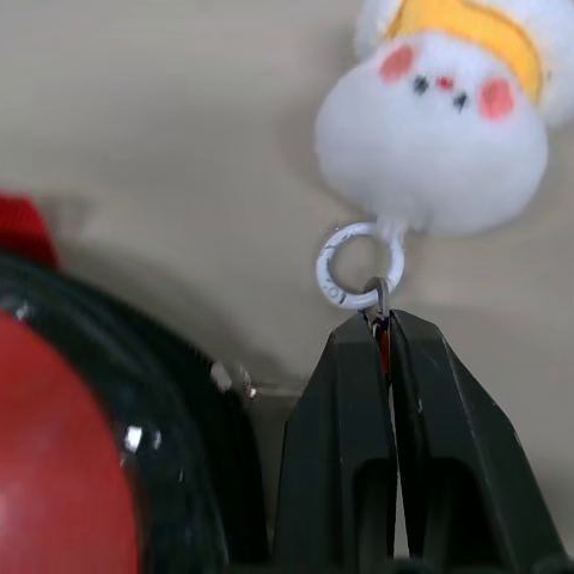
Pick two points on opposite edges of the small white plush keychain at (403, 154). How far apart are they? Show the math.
Physical size ≈ 5.4 cm
Edge pixels: (317, 154), (547, 154)
Apparent size = 547 - 317 = 230 px
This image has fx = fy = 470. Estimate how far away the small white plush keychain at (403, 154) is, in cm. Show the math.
Distance from the camera = focal length · physical size / apparent size = 470 · 5.4 / 230 = 11.0 cm
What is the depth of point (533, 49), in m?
0.11
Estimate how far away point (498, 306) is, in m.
0.12
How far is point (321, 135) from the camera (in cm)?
11.7
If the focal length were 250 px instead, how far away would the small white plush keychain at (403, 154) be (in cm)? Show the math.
Distance from the camera = focal length · physical size / apparent size = 250 · 5.4 / 230 = 5.9 cm
